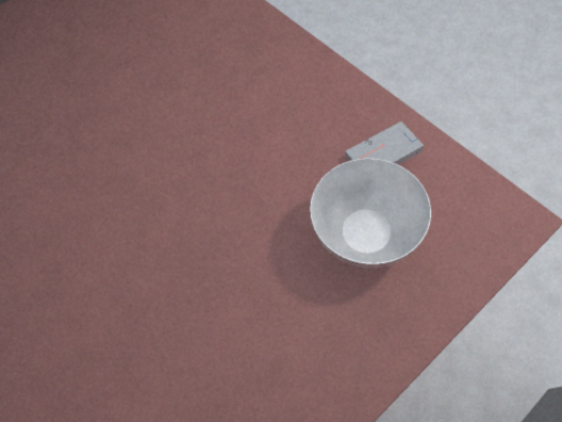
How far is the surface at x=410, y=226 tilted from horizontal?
49 degrees
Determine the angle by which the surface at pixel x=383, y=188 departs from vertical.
38 degrees
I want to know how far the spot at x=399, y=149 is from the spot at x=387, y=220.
140 mm
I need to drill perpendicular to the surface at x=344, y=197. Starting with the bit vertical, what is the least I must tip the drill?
46 degrees
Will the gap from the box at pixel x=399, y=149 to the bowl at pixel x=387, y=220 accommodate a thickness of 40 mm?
nope
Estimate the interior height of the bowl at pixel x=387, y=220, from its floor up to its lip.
80 mm
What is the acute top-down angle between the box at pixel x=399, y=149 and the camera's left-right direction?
29 degrees
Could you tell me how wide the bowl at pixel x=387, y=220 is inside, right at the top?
180 mm
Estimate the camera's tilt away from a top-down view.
29 degrees
